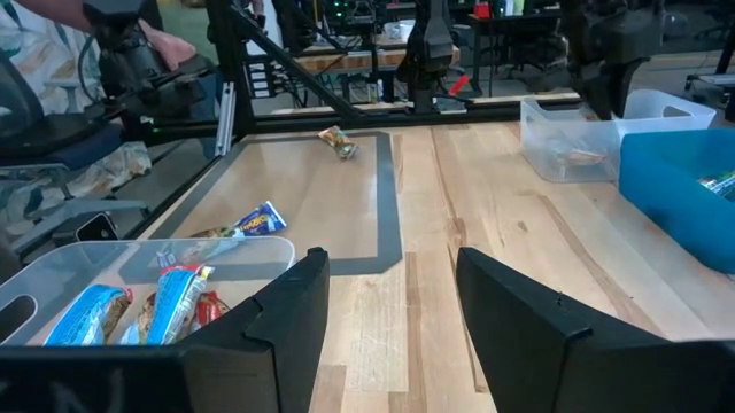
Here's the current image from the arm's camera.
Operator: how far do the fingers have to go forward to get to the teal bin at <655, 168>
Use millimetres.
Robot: About 268 mm.
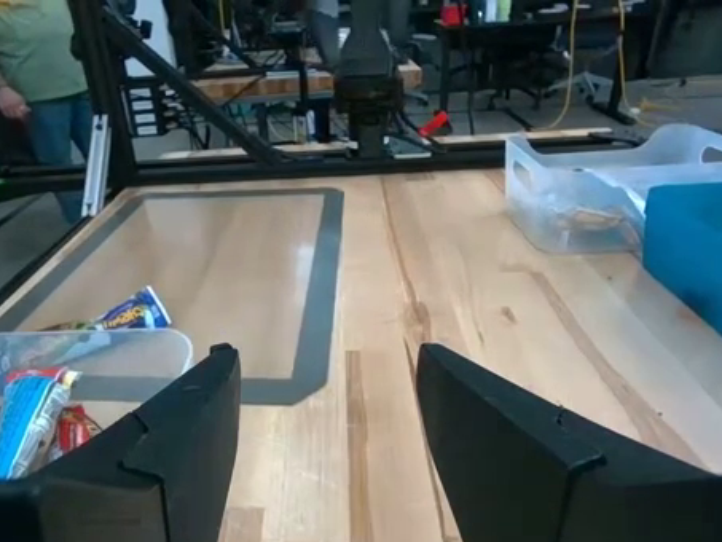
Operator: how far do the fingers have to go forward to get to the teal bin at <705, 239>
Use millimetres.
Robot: About 254 mm.
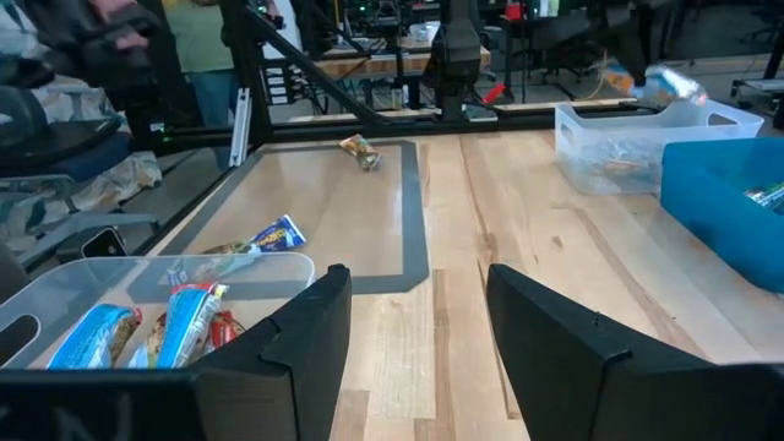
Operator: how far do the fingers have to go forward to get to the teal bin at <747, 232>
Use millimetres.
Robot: About 204 mm.
